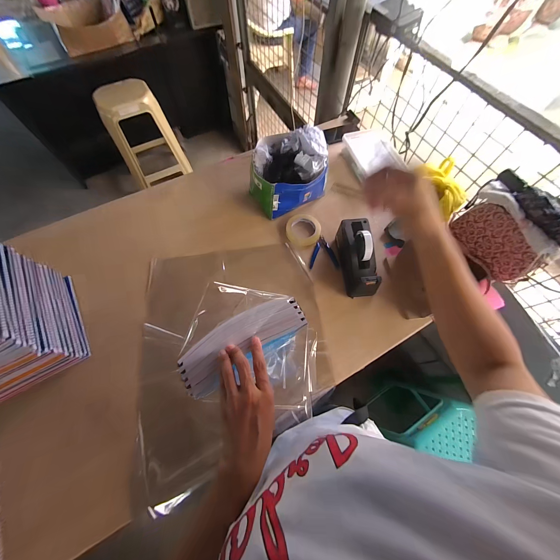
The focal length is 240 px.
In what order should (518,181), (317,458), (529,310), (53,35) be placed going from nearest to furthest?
(317,458) → (518,181) → (529,310) → (53,35)

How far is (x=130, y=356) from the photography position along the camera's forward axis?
2.058 feet

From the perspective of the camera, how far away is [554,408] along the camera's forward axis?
200 mm

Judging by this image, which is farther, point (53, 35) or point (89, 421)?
point (53, 35)

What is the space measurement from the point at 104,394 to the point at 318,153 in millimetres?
859

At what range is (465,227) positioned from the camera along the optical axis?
0.720 m

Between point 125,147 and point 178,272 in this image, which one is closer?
point 178,272

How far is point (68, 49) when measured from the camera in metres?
1.573

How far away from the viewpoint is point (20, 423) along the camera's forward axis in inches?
21.13

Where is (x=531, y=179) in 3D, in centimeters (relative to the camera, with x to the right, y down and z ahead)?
(65.3, -26.2, 61.4)

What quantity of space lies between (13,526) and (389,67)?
61.94 inches

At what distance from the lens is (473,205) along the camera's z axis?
0.696 m

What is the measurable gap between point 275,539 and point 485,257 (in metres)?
0.843

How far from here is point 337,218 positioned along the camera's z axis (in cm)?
80.3

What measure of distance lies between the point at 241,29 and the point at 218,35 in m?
0.610

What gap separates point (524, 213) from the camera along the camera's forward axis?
0.593m

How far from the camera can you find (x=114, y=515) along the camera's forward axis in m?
0.548

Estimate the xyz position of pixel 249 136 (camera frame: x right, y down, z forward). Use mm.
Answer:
(-291, -1354, 2227)

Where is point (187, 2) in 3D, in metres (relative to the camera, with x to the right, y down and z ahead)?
(-0.619, -1.862, 1.587)

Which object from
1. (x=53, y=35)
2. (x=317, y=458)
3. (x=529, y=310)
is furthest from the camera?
(x=53, y=35)

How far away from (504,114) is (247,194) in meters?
0.727

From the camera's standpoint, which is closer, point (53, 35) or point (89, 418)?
point (89, 418)

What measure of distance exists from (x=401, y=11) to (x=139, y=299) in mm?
1113
